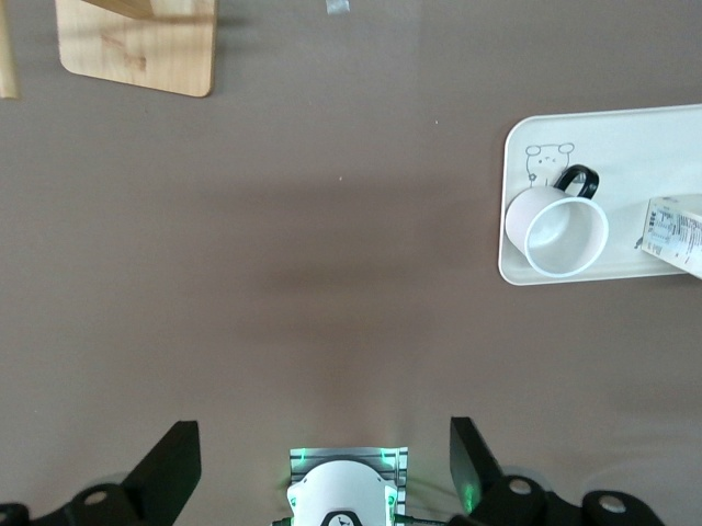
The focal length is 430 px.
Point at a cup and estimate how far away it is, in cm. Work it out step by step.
Pixel: (559, 229)
Edge pixels: (542, 186), (586, 267)
Size in pixels = √((586 - 542)² + (267 - 186)²) = 92 px
True size ≈ 10.8 cm
Distance = focal length · true size / size in pixels = 430 · 10.8 / 92 = 50.5 cm
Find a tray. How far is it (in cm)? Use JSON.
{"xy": [644, 152], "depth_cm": 51.9}
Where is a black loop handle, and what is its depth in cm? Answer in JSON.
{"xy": [576, 170], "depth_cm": 49.6}
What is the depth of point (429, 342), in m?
0.620
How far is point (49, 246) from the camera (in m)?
0.553
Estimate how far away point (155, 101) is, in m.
0.490
